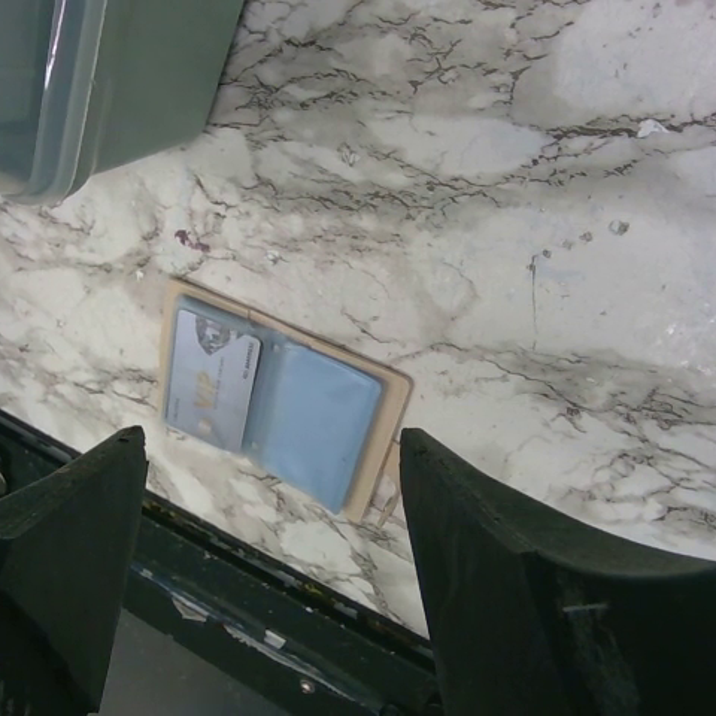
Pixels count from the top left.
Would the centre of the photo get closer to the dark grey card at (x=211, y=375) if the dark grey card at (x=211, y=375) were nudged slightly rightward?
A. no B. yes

B

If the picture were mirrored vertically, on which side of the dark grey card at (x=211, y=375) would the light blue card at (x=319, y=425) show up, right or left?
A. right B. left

A

